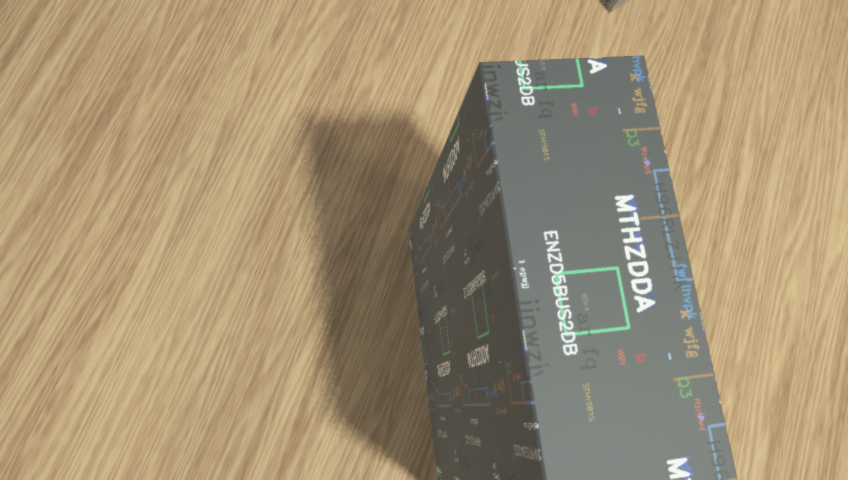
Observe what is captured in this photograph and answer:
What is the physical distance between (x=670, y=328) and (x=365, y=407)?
23.3 centimetres

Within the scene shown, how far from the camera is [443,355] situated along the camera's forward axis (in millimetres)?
335

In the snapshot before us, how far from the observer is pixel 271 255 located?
0.410m

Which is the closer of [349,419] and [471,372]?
[471,372]

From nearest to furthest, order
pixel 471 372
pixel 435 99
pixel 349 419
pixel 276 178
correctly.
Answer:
pixel 471 372 < pixel 349 419 < pixel 276 178 < pixel 435 99

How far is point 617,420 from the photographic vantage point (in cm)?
19.5

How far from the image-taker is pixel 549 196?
0.689 feet

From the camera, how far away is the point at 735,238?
45.7 cm

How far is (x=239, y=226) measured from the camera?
1.353 ft

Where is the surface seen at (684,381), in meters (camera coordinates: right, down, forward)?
(0.080, 0.043, 0.201)

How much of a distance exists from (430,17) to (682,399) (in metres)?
0.348

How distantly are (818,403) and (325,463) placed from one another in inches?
12.78

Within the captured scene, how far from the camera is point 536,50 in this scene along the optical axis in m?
0.473

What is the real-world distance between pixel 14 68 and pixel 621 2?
0.418 metres

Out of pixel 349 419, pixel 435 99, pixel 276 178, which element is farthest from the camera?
pixel 435 99

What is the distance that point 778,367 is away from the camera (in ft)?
1.434

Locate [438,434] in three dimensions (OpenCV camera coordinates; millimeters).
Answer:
(8, 111, 372)

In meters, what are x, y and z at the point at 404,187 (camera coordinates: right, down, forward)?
(-0.013, -0.035, 0.433)

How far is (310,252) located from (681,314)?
0.849 feet

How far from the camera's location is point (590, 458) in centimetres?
19.1

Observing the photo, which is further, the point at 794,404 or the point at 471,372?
the point at 794,404

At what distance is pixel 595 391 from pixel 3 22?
43.9cm

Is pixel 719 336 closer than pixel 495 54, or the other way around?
pixel 719 336
